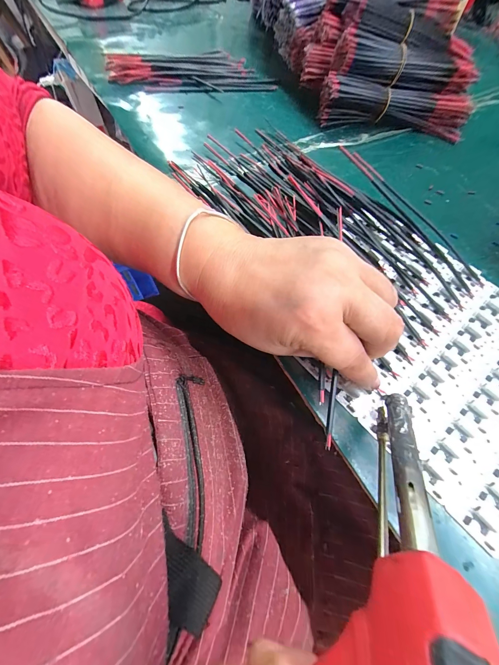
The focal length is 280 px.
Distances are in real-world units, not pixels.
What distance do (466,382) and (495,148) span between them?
0.392 m

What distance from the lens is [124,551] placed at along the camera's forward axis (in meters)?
0.115

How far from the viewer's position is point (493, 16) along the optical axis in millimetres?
633

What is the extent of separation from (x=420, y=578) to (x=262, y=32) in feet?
2.418

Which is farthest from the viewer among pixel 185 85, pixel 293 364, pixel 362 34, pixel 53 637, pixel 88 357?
pixel 185 85

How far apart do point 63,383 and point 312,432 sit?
0.847ft

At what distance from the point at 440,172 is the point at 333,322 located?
341 mm

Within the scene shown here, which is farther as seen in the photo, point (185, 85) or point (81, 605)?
point (185, 85)

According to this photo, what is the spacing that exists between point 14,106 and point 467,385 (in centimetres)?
38.5

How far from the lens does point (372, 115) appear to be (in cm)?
37.5

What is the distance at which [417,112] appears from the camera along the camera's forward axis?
0.373 m

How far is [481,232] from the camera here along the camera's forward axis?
299mm

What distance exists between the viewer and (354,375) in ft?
0.565

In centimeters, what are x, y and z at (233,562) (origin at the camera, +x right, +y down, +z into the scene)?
(-1.3, 18.8, 22.7)

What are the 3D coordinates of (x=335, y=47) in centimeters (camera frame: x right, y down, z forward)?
(10.7, -35.4, 34.6)

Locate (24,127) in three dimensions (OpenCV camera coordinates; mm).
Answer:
(-159, -146, 197)

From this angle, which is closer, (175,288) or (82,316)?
(82,316)

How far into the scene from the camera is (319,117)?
1.255 ft

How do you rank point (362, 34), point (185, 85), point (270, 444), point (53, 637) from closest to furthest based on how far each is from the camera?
point (53, 637)
point (270, 444)
point (362, 34)
point (185, 85)

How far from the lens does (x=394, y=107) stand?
0.369 metres

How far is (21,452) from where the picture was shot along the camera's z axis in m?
0.095

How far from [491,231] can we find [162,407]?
378mm

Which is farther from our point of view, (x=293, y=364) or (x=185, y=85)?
(x=185, y=85)
